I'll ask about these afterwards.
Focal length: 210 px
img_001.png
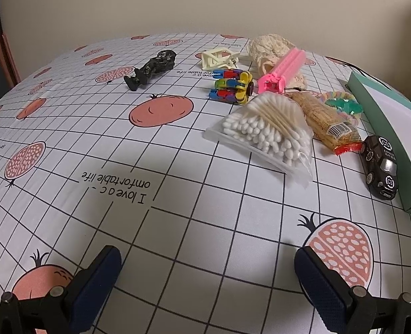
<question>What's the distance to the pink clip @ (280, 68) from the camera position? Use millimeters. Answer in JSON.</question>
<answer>{"answer_mm": 231}</answer>
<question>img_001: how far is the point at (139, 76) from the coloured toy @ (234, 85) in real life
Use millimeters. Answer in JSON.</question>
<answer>{"answer_mm": 130}</answer>
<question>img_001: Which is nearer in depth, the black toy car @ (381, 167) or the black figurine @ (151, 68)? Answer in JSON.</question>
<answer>{"answer": "black toy car"}</answer>
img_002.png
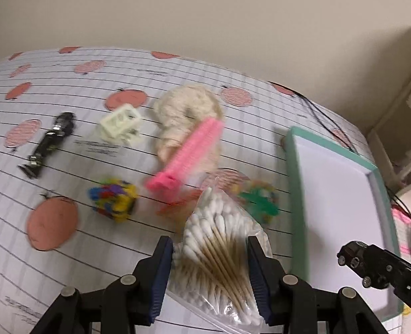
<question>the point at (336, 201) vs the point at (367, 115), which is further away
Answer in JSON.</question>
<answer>{"answer": "point at (367, 115)"}</answer>
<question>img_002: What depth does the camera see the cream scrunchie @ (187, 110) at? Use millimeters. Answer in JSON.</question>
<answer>{"answer_mm": 260}</answer>
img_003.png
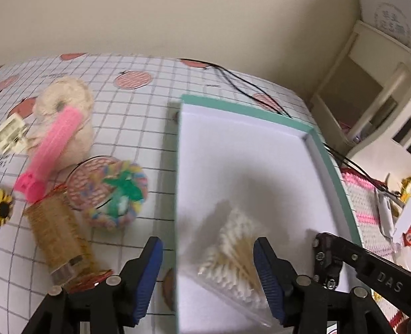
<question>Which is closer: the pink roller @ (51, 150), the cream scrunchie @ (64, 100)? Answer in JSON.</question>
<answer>{"answer": "pink roller"}</answer>
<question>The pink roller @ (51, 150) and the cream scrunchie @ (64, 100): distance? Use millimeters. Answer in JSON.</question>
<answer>{"answer_mm": 87}</answer>
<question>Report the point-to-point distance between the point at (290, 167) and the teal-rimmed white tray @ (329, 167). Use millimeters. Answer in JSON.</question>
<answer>{"answer_mm": 69}</answer>
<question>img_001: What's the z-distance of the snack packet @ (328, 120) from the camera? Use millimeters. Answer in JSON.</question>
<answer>{"answer_mm": 166}</answer>
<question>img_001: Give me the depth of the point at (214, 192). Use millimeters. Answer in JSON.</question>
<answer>{"answer_mm": 142}</answer>
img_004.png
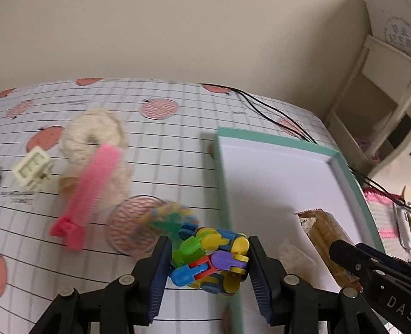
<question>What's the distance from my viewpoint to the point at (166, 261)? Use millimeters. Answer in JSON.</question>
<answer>{"answer_mm": 99}</answer>
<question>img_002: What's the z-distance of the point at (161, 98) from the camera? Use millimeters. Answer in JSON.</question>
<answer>{"answer_mm": 249}</answer>
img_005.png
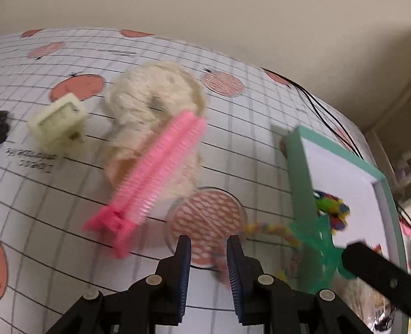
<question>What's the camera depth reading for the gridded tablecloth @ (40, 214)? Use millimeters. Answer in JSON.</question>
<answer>{"answer_mm": 116}</answer>
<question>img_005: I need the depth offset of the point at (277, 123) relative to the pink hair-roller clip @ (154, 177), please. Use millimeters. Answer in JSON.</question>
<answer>{"answer_mm": 149}</answer>
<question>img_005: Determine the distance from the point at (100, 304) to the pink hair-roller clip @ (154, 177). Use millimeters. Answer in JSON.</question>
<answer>{"answer_mm": 79}</answer>
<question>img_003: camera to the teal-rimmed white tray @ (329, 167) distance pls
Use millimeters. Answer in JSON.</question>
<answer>{"answer_mm": 278}</answer>
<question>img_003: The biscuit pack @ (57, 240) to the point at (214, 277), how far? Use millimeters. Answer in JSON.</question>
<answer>{"answer_mm": 131}</answer>
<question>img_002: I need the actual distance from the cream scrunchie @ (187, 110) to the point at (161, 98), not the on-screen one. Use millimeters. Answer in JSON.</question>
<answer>{"answer_mm": 38}</answer>
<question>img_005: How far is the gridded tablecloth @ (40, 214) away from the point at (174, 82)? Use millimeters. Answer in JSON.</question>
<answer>{"answer_mm": 158}</answer>
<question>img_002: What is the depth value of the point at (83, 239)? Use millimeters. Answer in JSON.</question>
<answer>{"answer_mm": 168}</answer>
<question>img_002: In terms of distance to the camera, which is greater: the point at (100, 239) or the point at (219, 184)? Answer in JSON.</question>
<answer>{"answer": "point at (219, 184)"}</answer>
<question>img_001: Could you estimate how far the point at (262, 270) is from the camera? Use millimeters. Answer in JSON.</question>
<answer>{"answer_mm": 104}</answer>
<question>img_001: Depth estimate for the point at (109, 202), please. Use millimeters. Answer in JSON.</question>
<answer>{"answer_mm": 137}</answer>
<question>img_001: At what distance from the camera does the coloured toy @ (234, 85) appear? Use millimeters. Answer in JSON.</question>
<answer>{"answer_mm": 198}</answer>
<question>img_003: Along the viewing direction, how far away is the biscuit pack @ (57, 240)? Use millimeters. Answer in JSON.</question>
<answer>{"answer_mm": 124}</answer>
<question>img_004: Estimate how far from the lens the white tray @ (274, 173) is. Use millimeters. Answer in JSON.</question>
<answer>{"answer_mm": 278}</answer>
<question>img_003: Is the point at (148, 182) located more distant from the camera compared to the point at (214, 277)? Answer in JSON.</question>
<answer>{"answer": true}</answer>
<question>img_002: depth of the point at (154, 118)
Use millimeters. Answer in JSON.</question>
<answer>{"answer_mm": 289}</answer>
